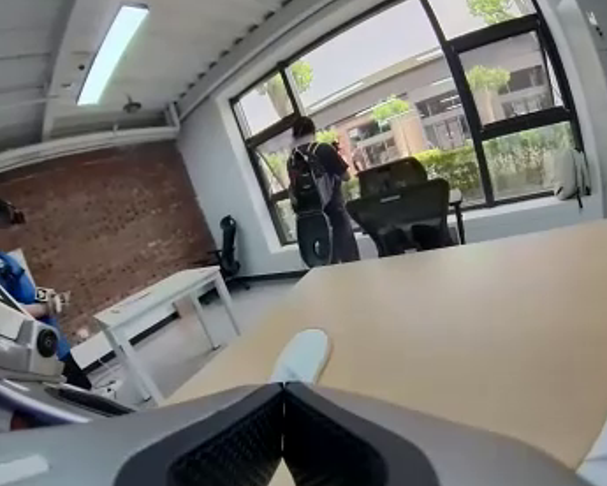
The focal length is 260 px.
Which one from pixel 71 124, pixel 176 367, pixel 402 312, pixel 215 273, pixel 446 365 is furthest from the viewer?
pixel 71 124

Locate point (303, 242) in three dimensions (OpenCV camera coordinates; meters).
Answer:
(0.000, -0.008, 1.970)

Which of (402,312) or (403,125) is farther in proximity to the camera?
(403,125)

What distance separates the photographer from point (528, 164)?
1.960 meters

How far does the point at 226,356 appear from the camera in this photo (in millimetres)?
569

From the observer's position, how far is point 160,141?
3497 millimetres

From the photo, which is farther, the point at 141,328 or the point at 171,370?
the point at 141,328

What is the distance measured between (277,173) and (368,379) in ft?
10.552

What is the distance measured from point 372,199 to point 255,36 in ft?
7.854

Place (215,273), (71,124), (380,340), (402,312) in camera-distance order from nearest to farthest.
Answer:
(380,340) < (402,312) < (215,273) < (71,124)

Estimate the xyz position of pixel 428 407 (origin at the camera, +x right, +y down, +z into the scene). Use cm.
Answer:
(16.1, 20.6, 28.7)

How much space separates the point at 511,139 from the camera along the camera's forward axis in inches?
77.69

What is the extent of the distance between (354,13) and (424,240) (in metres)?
2.340

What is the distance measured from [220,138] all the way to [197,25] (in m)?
1.474

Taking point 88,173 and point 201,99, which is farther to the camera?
point 201,99

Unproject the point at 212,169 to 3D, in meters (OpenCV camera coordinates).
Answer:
(-1.281, -1.040, 3.560)

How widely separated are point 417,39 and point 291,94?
1.440 meters

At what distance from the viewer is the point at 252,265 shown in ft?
12.404

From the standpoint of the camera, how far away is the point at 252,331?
65.8 cm

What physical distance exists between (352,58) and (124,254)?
3.466 m

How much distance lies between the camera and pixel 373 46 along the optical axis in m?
2.290

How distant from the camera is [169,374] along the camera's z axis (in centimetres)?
190.2

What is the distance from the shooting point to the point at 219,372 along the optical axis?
0.514m
